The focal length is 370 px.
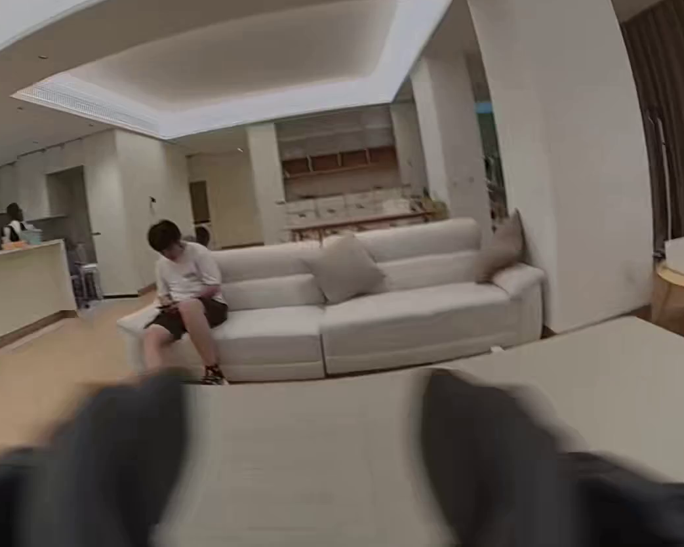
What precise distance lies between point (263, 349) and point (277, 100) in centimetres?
449.9

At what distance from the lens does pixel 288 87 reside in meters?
4.900

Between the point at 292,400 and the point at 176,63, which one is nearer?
the point at 292,400

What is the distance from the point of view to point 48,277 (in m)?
3.533

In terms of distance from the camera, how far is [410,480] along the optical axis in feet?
2.371

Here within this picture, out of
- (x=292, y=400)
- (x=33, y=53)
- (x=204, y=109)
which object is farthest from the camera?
(x=204, y=109)

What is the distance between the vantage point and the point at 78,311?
13.500 feet

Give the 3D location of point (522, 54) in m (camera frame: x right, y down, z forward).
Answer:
(1.058, -1.175, 1.698)

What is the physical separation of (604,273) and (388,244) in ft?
4.856

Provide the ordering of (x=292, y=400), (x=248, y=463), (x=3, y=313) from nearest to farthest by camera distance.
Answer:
(x=248, y=463) < (x=292, y=400) < (x=3, y=313)

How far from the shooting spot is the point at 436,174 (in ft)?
13.681

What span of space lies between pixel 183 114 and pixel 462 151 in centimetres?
447.9

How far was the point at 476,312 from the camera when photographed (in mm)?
2067

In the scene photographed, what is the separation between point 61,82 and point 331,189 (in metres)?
4.203

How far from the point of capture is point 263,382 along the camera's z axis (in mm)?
2210

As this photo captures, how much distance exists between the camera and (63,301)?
3.771 metres

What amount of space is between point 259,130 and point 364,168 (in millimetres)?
1862

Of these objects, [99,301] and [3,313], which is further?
[99,301]

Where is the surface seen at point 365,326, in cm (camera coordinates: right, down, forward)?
(13.5, 30.1, 210.9)

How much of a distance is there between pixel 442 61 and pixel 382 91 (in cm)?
187.2

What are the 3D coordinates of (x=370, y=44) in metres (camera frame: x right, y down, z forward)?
(0.381, -2.585, 3.684)

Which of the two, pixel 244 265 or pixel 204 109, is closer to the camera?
pixel 244 265

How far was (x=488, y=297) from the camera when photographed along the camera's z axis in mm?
2107
